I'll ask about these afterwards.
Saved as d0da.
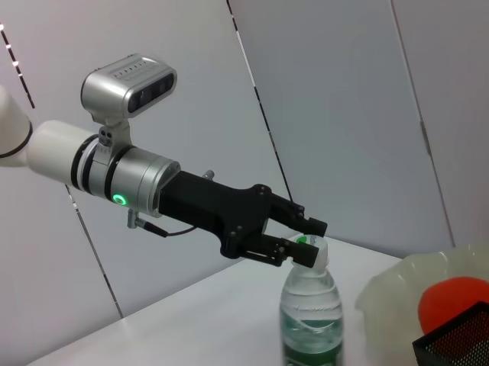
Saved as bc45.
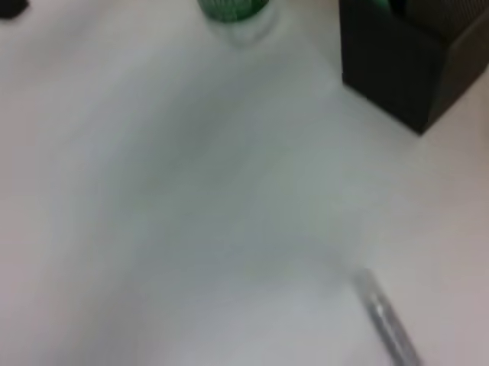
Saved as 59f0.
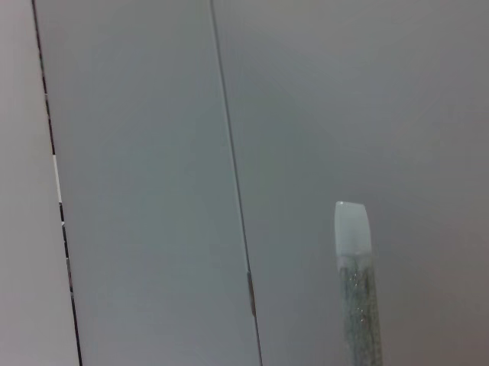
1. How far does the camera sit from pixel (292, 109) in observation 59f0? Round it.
44 centimetres
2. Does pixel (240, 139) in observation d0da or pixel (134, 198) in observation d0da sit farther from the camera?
pixel (240, 139) in observation d0da
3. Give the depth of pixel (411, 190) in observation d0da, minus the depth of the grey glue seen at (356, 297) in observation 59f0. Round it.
25 centimetres
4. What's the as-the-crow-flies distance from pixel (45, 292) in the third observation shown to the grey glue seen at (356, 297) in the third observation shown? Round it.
55 centimetres
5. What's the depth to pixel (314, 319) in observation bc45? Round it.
30 centimetres
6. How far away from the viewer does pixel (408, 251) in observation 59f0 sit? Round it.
37 centimetres
